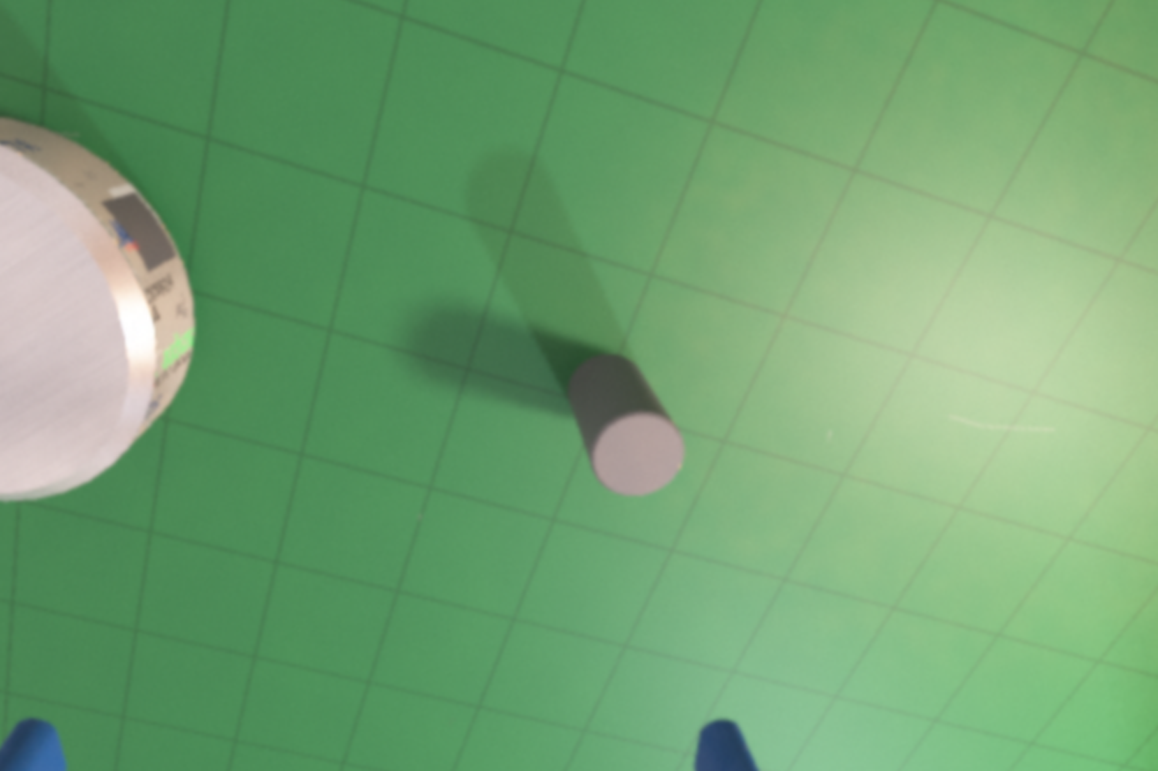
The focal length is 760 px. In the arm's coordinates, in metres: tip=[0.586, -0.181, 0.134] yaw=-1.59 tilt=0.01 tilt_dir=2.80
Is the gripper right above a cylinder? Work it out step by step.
Cylinder: at (624, 427)
Going straight down, the gripper lands at: (417, 458)
Error right in the image ≈ 0.048 m
Error up in the image ≈ 0.029 m
Image right, in the arm's axes = (cos(yaw), sin(yaw)) = (cos(-1.59), sin(-1.59)) = (-0.019, -1.000)
Image up, in the arm's axes = (-sin(yaw), cos(yaw)) = (1.000, -0.019)
Move = error right × image right + error up × image up = 0.048 × (-0.019, -1.000) + 0.029 × (1.000, -0.019) = (0.028, -0.049) m
New position = tip + move = (0.586, -0.181) + (0.028, -0.049) = (0.614, -0.230) m
Distance to move = √(0.028² + (-0.049)²) = 0.056 m
Lined up (within 0.02 m)? 0.056 ≥ 0.02, so no
